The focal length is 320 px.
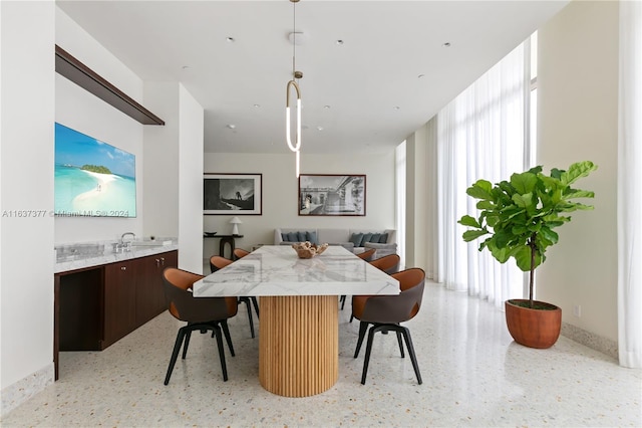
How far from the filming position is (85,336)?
282cm

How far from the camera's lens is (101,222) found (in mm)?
3498

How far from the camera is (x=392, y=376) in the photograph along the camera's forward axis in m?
2.36

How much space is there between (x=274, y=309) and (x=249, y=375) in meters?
0.70

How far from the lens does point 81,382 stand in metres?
2.26

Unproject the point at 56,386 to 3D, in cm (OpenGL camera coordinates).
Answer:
(-182, -118, -220)

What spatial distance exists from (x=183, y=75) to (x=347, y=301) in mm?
3739

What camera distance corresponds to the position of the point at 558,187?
264 centimetres

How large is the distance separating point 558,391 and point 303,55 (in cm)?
370

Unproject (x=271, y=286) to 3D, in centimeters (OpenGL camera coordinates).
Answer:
(-26, -38, -168)

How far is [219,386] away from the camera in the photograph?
220cm

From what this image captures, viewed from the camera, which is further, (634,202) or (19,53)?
(634,202)

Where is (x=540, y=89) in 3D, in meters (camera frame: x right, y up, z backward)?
(2.40, 1.36, -3.51)

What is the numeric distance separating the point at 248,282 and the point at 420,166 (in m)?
5.76

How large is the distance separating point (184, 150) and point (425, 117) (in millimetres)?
4024

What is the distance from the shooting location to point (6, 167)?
6.34 ft

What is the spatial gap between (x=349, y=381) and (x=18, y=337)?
2.15 meters

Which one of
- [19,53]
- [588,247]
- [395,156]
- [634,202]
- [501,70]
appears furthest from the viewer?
[395,156]

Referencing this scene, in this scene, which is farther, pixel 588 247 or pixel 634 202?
pixel 588 247

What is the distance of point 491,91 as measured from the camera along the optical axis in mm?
4348

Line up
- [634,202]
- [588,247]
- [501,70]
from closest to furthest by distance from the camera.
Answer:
[634,202]
[588,247]
[501,70]

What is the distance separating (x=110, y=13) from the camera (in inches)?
111
